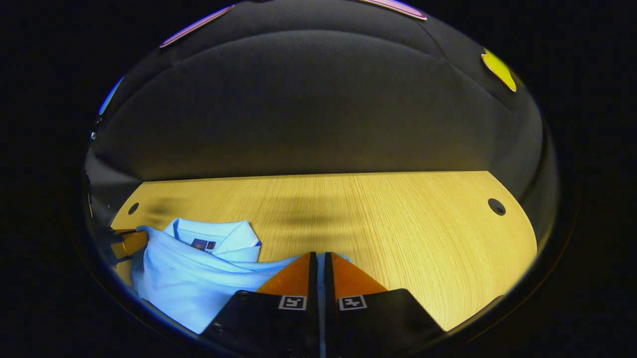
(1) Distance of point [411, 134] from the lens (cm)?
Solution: 19.5
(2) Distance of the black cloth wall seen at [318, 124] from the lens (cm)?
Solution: 18.7
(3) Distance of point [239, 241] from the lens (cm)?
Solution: 16.2
